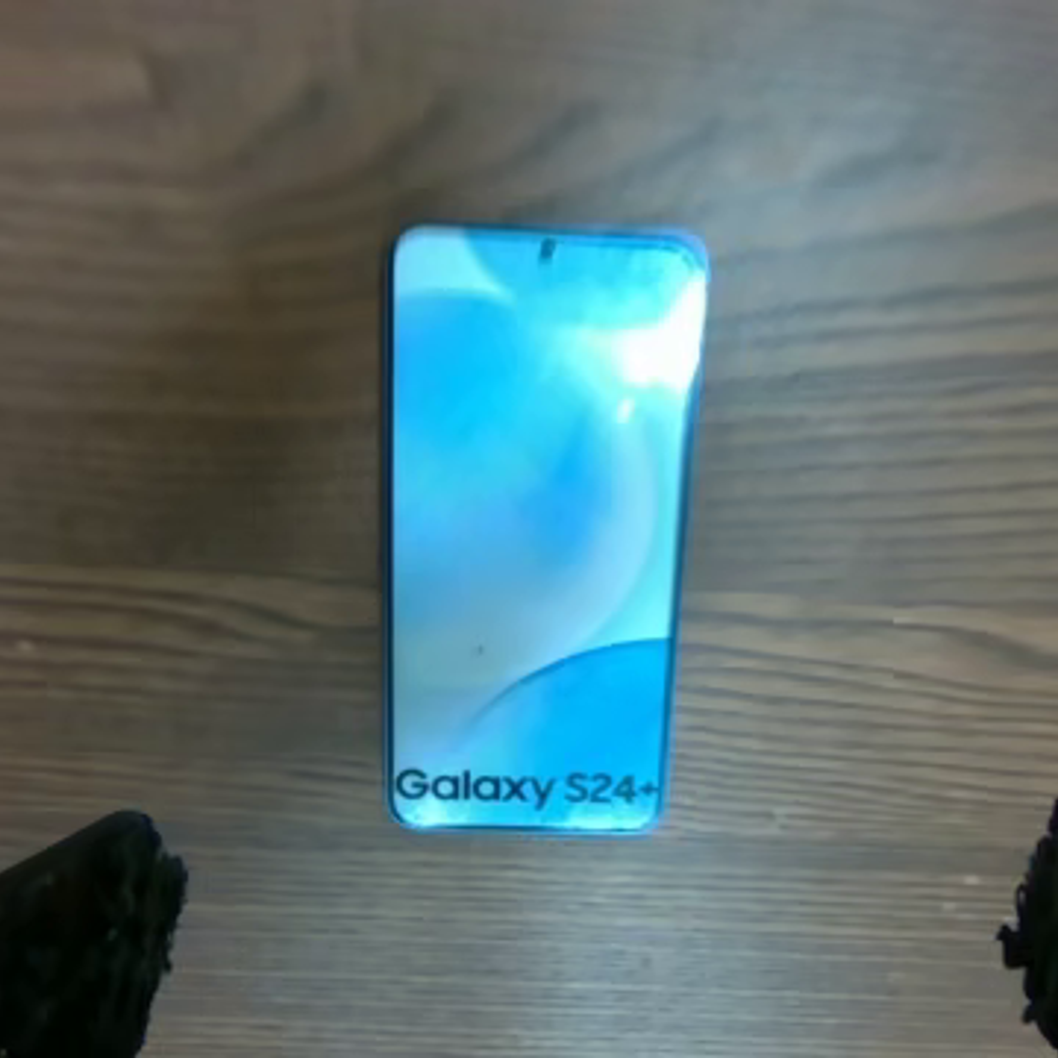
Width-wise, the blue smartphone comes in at 74 millimeters.
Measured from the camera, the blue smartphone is 231 millimeters away.
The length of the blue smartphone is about 156 millimeters.
